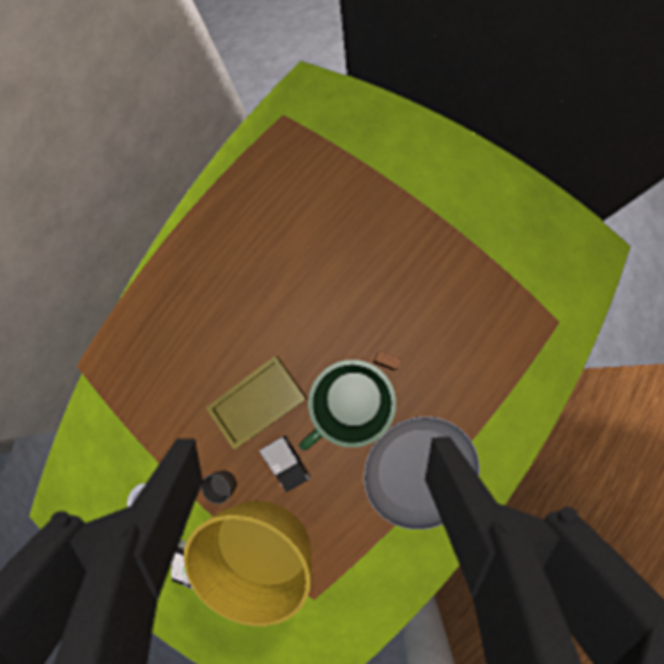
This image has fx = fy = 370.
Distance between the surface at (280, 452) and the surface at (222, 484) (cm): 8.5 cm
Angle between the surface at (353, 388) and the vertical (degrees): 90 degrees
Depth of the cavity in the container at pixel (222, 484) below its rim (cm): 2.2 cm
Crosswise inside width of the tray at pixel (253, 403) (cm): 4.6 cm
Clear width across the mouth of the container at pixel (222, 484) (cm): 3.2 cm
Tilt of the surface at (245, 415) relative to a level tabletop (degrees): 0 degrees
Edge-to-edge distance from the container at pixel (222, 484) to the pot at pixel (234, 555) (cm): 0.7 cm
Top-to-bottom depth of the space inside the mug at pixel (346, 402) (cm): 6.8 cm
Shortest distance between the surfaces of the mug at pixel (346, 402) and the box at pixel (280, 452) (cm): 2.1 cm
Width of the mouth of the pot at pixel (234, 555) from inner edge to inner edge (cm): 12.3 cm
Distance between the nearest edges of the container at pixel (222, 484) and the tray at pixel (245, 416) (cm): 2.9 cm
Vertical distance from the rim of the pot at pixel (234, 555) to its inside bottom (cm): 6.9 cm
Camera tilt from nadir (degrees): 8 degrees
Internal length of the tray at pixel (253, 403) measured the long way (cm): 8.7 cm
